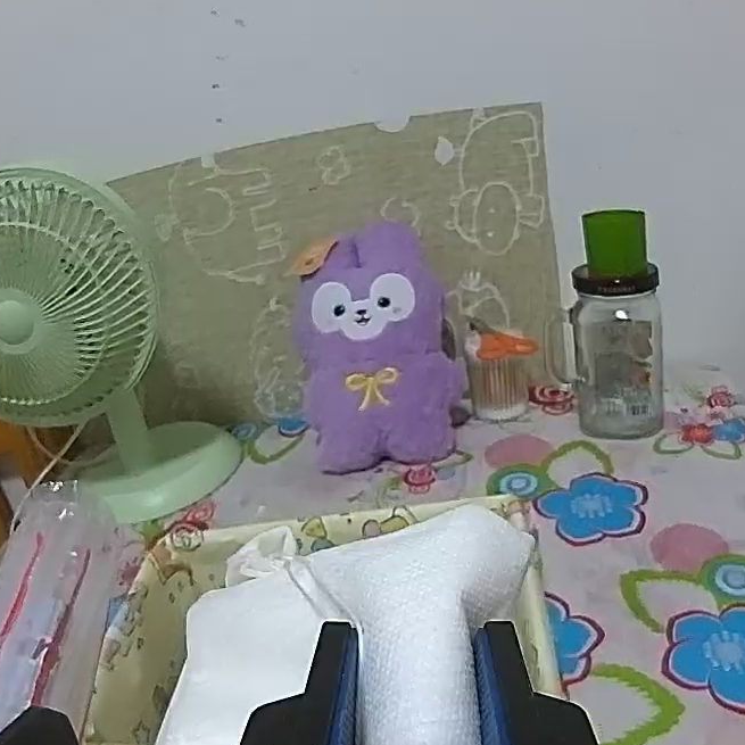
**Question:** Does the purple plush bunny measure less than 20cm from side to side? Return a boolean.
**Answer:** True

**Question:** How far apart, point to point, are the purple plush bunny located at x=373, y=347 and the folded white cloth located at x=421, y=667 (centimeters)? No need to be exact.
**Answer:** 49cm

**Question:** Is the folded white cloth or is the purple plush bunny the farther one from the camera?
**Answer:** It would be the purple plush bunny.

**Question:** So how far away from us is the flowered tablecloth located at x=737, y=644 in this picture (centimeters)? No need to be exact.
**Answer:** About 36cm.

